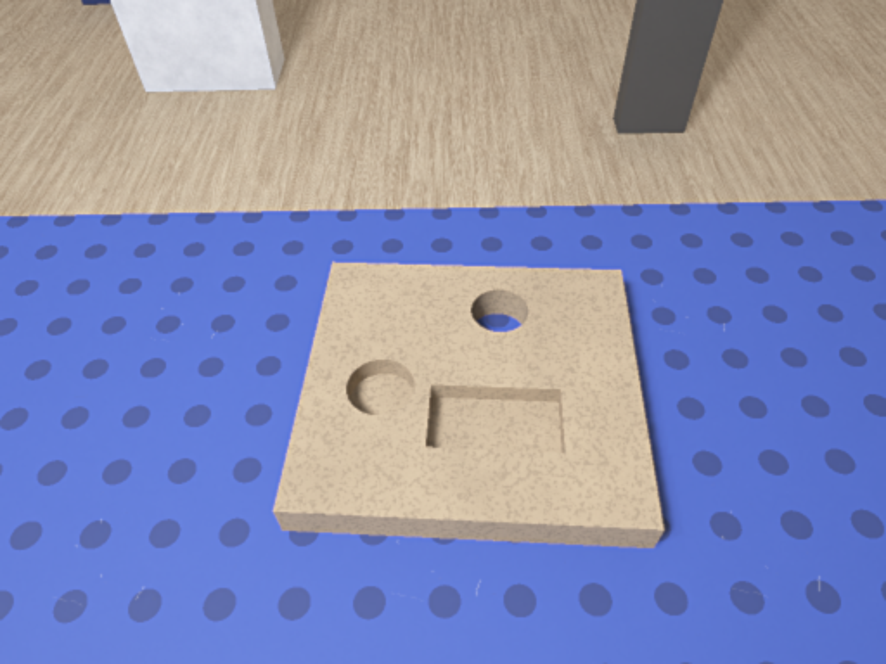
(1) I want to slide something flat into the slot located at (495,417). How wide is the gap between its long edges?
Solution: 4 centimetres
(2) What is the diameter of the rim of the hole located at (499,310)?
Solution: 3 centimetres
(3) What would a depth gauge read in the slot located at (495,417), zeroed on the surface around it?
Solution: 1 centimetre
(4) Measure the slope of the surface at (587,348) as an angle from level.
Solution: 0 deg
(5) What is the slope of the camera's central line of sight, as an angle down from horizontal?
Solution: 50 deg
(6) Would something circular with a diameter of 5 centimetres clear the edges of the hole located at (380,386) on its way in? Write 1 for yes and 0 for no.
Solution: 0
